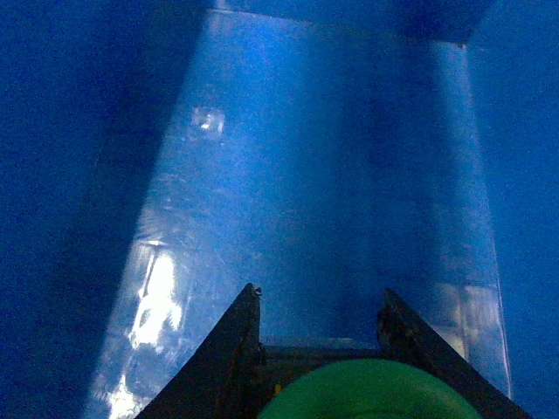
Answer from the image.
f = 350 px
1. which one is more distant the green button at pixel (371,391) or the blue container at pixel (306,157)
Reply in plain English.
The blue container is more distant.
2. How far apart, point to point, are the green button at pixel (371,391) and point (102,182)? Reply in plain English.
About 25.1 centimeters, straight-line.
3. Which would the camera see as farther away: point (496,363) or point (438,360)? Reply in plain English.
That's point (496,363).
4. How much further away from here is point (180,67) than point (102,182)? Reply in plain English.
The gap is 4.8 centimeters.
